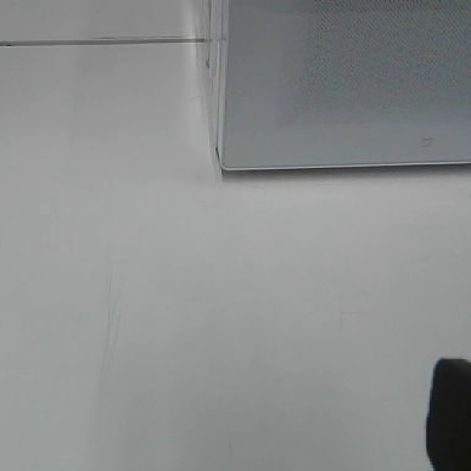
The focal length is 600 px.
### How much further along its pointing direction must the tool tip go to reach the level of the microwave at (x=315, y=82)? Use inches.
15.7 in from the fingertips.

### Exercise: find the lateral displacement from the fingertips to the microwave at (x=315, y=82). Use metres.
It comes to 0.103 m right.

